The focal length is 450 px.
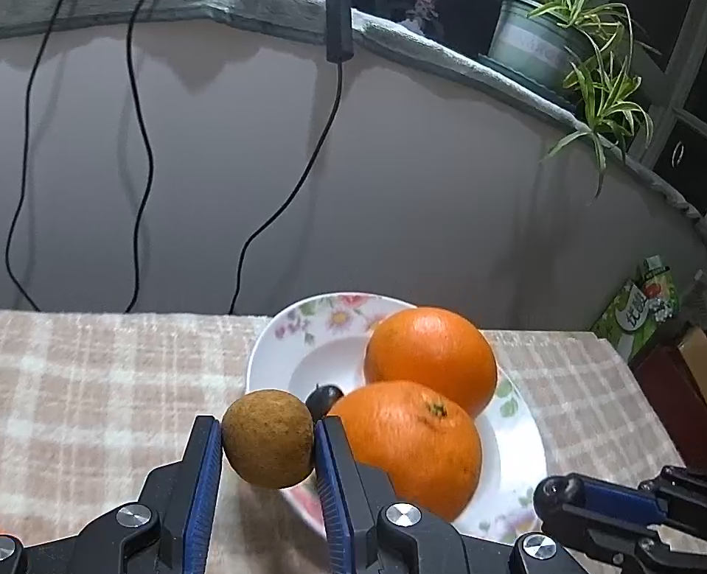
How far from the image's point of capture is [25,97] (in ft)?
0.892

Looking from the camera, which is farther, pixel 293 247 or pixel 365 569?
pixel 293 247

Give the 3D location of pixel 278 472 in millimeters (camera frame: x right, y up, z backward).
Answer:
(-19, -49, -111)

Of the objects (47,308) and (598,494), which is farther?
(47,308)

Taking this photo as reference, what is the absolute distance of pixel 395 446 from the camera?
16.2 centimetres

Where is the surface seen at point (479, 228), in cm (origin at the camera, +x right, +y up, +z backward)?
(16.2, 7.5, -56.0)

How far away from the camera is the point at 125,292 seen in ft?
1.417

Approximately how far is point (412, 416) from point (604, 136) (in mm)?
577

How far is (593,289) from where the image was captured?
0.777 m

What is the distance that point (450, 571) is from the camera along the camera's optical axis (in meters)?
0.064

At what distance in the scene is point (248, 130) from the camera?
376 mm

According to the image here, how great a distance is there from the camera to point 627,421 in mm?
375

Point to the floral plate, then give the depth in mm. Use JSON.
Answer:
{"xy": [525, 450], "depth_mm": 244}

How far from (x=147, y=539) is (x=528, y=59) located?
61.0cm

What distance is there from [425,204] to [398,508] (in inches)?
17.69

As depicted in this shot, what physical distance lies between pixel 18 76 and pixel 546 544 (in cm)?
41.4

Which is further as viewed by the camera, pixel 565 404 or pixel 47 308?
pixel 47 308

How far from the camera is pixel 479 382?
0.747 ft

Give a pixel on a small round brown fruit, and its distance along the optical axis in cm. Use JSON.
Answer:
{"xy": [267, 439], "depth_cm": 11.0}

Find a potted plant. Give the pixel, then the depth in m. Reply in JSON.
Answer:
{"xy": [565, 23], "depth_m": 0.451}
